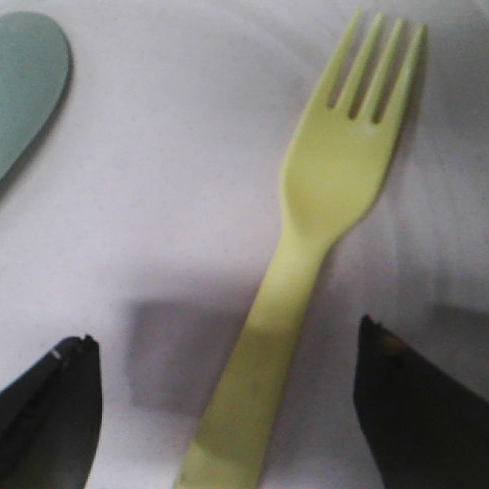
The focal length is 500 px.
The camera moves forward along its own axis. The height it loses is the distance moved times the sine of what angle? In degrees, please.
85

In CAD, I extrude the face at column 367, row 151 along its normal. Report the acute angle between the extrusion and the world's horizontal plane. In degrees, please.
86

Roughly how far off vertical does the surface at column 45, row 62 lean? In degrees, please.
57

